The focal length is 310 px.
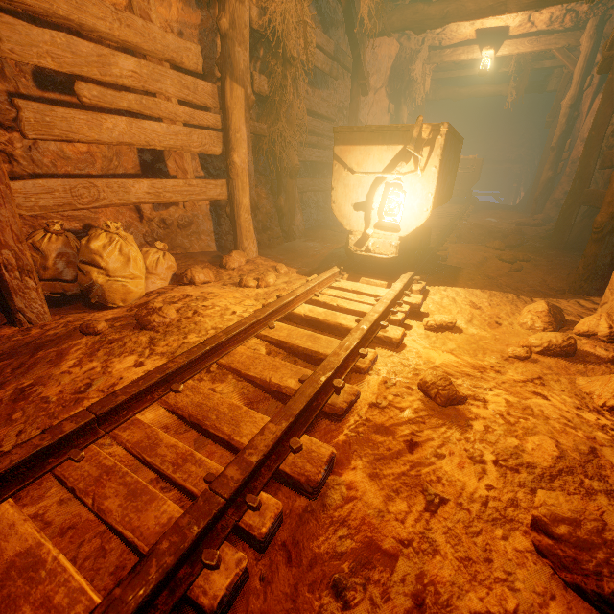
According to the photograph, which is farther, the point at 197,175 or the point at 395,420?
the point at 197,175

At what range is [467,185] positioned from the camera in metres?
10.1

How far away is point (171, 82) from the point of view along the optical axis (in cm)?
313

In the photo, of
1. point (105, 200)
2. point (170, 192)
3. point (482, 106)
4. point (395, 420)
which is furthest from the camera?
point (482, 106)

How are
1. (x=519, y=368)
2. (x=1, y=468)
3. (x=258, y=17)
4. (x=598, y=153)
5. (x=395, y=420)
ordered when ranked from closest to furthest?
(x=1, y=468)
(x=395, y=420)
(x=519, y=368)
(x=258, y=17)
(x=598, y=153)

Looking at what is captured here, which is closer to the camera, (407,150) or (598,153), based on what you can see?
(407,150)

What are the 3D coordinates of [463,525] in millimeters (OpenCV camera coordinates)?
(516, 719, 1011)

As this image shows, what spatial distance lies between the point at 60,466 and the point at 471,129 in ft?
66.6

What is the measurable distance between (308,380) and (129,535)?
0.88 meters

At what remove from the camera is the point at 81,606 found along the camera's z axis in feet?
2.61

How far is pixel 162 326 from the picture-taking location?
221 cm

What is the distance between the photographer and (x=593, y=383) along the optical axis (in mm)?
1790

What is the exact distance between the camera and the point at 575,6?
650cm

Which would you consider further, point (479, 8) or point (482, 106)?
point (482, 106)

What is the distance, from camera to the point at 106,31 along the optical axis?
255cm

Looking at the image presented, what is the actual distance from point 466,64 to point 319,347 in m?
12.3

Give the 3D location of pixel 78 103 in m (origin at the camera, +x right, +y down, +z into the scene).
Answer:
(-2.07, -1.85, 2.78)

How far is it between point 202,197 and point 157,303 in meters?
1.87

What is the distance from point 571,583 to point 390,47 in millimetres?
10904

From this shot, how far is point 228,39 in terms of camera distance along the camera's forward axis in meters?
3.39

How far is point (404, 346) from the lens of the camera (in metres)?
2.24

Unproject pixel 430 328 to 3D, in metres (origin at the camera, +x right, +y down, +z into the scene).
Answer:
(1.04, 0.18, 2.59)

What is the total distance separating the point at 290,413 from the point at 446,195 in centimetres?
325
